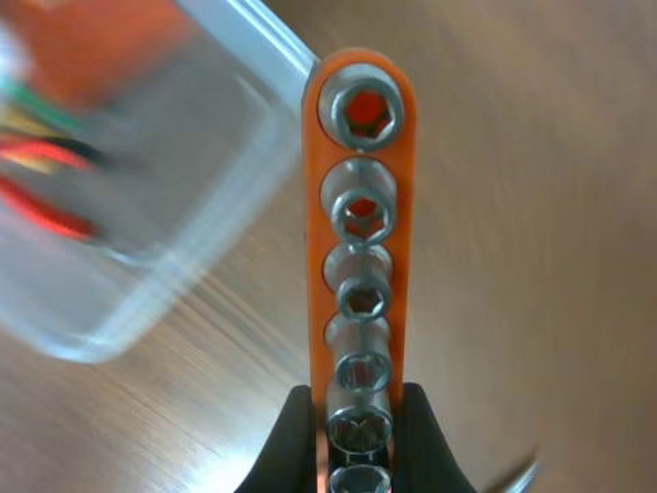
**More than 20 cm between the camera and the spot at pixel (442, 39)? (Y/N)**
Y

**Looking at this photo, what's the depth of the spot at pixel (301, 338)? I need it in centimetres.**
32.4 cm

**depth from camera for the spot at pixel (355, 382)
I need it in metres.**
0.073 m

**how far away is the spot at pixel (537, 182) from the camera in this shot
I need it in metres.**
0.327 m

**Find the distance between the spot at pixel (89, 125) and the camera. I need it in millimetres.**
295 mm

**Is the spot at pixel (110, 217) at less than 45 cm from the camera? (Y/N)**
Y

